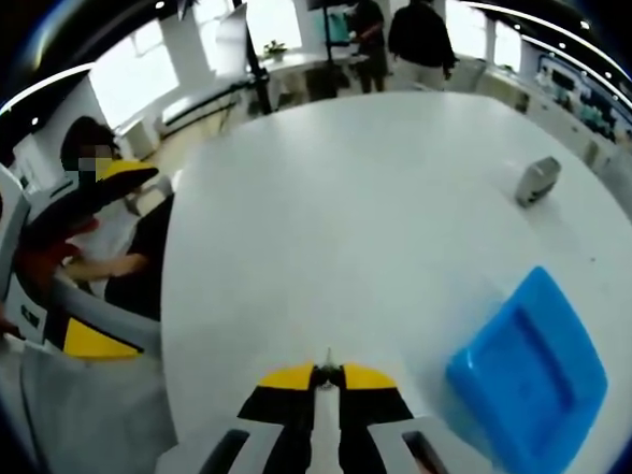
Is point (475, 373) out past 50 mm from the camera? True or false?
True
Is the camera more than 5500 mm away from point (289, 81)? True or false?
False
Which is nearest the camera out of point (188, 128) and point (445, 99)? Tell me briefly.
Point (445, 99).
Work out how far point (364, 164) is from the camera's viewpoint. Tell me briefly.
323 mm.
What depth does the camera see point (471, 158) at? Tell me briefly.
Looks like 315 mm.
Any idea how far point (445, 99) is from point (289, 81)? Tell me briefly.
Straight line: 2343 mm.
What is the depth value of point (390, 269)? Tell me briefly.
The depth is 208 mm.
